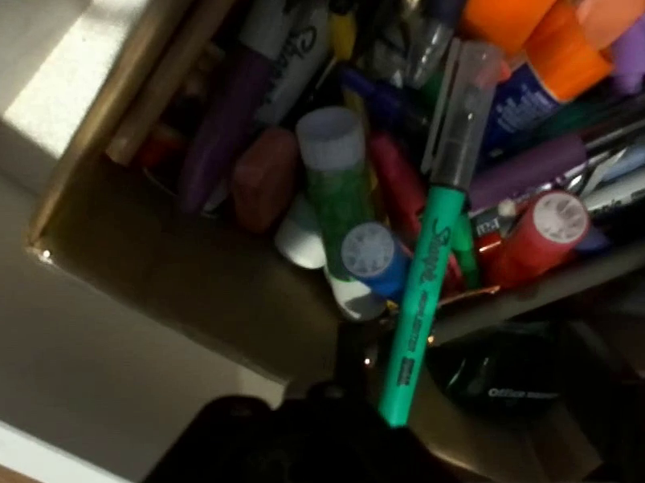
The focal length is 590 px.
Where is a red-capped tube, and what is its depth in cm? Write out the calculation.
Position in the image: (536, 240)
Edge pixels: (505, 288), (573, 195)
Span in the image = √((573 - 505)² + (288 - 195)²) = 115 px
Actual span ≈ 3.9 cm
Depth = focal length × actual span / span in the image = 590 × 3.9 / 115 = 20.0 cm
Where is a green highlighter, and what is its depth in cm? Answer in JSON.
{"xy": [423, 280], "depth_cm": 17.3}
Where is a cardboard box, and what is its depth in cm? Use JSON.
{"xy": [183, 308], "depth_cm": 15.6}
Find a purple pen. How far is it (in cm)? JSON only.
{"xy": [536, 172], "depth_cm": 18.0}
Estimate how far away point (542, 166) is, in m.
0.18
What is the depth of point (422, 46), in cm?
16.5
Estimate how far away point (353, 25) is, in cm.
16.9
